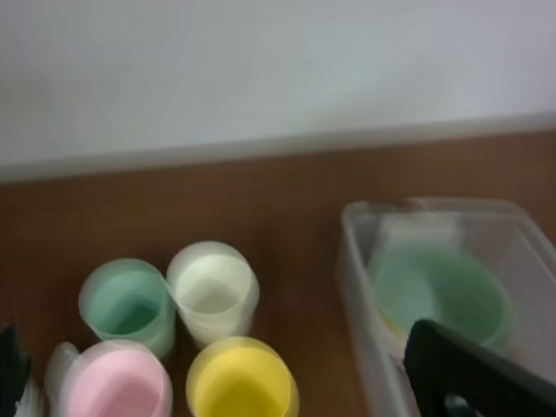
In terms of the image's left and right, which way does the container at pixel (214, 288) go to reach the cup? left
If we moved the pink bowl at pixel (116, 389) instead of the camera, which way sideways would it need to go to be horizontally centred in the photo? right
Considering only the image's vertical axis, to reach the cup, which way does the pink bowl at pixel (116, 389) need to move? up
